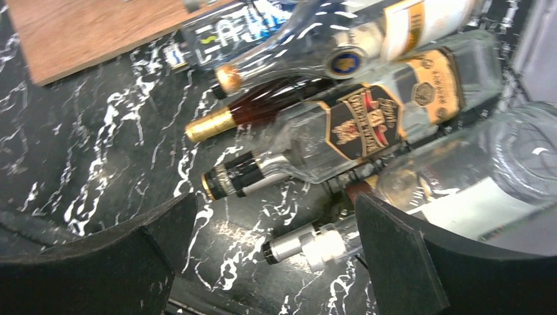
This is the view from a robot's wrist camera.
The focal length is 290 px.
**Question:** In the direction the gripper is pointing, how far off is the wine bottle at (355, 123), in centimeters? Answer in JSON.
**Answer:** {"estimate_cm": 9.2}

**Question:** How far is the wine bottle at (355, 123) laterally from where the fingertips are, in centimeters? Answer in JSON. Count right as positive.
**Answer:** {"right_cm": 6.6}

